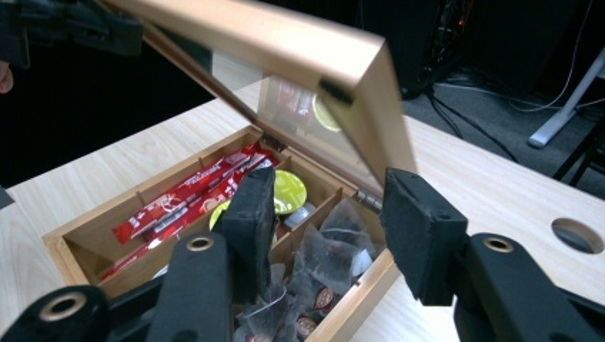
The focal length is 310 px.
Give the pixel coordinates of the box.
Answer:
(79,250)

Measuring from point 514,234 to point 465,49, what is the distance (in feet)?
6.530

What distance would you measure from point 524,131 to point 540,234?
5.074 ft

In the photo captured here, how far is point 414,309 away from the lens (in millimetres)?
290

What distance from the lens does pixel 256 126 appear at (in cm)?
37.3

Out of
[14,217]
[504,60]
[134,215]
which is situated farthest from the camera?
[504,60]

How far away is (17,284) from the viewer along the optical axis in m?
0.307

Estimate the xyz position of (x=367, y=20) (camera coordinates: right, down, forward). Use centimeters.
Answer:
(35.2, -80.8, 166.2)

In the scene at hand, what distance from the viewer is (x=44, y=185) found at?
406mm

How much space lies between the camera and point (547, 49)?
1403 mm

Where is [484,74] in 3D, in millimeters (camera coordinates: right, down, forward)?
(1206, -634, 2037)

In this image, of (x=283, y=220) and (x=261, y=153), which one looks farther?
(x=261, y=153)

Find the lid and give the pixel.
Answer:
(286, 49)

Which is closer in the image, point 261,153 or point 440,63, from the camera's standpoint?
point 261,153

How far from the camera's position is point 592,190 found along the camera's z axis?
4.046ft

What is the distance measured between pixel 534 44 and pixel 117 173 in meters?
1.820

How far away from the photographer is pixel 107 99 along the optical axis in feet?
2.480

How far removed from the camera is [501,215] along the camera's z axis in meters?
0.374

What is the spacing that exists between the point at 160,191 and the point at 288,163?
0.437 ft
